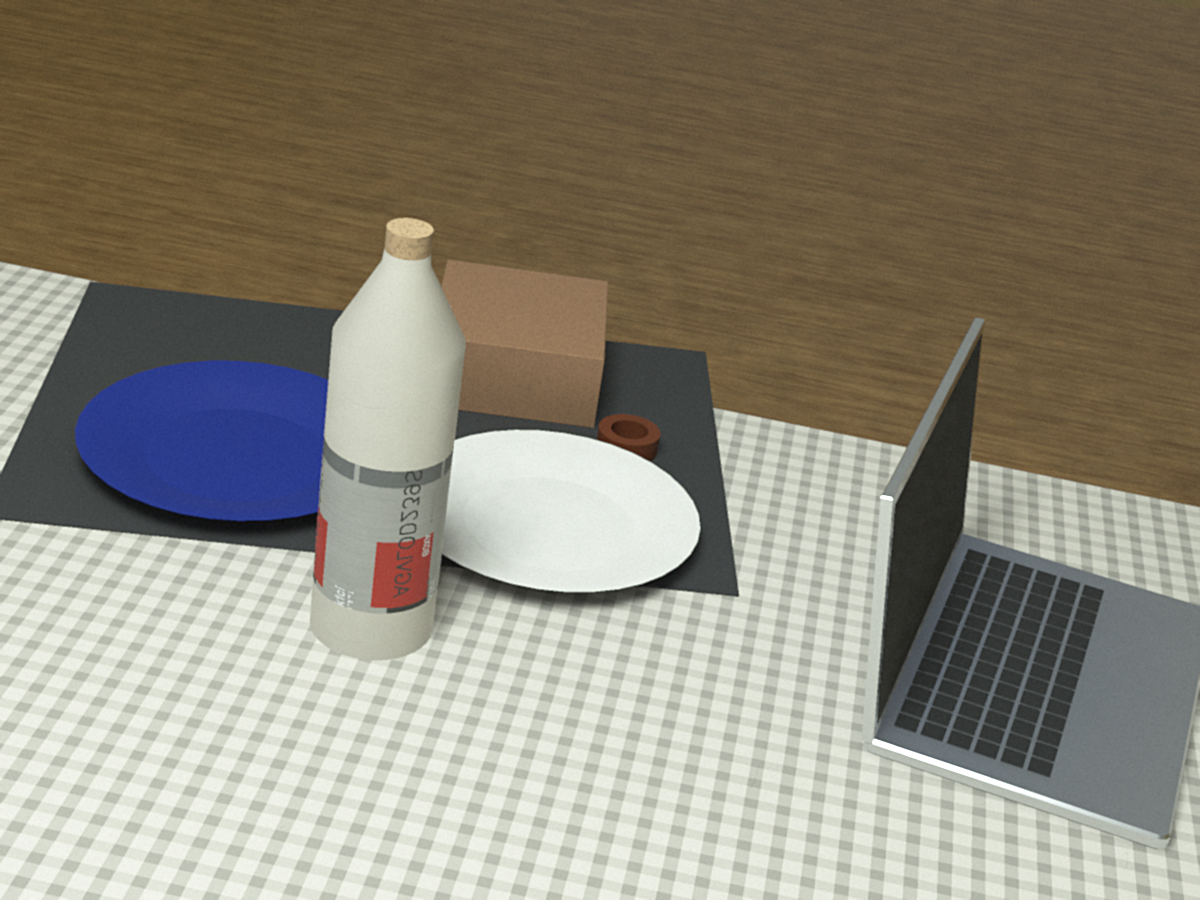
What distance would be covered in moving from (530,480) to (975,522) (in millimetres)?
376

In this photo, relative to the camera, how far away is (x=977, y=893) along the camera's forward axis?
128.1 centimetres

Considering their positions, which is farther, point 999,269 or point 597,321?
point 999,269

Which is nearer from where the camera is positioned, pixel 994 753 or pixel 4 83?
pixel 994 753

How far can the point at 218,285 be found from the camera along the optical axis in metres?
3.412

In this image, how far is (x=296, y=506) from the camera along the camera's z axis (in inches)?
60.32

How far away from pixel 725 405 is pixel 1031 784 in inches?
76.66

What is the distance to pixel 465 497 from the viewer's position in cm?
159.5

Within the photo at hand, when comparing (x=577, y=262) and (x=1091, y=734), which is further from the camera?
(x=577, y=262)

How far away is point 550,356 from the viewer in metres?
1.696

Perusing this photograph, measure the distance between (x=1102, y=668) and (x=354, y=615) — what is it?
21.96 inches

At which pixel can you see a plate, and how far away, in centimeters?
(211, 439), 162.0 centimeters

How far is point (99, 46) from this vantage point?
4.308m

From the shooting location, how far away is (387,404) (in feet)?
4.277

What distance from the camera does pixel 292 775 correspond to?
1289 millimetres

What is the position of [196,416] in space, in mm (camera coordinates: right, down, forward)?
(-330, -27, 1648)

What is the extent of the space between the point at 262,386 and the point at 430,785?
504 mm

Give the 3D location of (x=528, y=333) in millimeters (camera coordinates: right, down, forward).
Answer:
(-61, -100, 1719)
